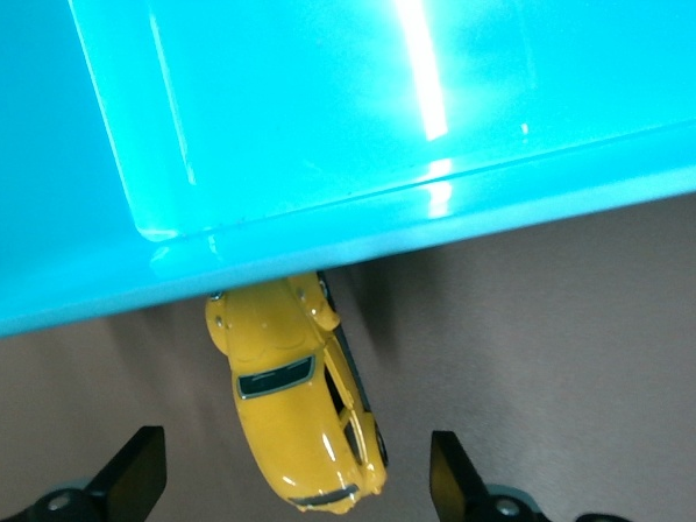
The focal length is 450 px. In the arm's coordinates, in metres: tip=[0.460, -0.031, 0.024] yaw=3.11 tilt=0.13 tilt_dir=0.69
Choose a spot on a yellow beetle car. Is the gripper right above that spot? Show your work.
Yellow beetle car: at (309, 424)
Spot straight below the gripper: (298, 455)
Gap right in the image: about 0.005 m
Gap up in the image: about 0.014 m
Image right, in the arm's axes = (cos(yaw), sin(yaw)) = (cos(3.11), sin(3.11)) = (-1.000, 0.032)
Image up, in the arm's axes = (-sin(yaw), cos(yaw)) = (-0.032, -1.000)
Move = gap right * image right + gap up * image up = 0.005 * (-1.000, 0.032) + 0.014 * (-0.032, -1.000) = (-0.005, -0.014) m
Target = tip + move = (0.460, -0.031) + (-0.005, -0.014) = (0.455, -0.045) m
Length of the move = sqrt((-0.005)^2 + (-0.014)^2) = 0.015 m
Lined up (within 0.02 m)? 0.015 < 0.02, so yes
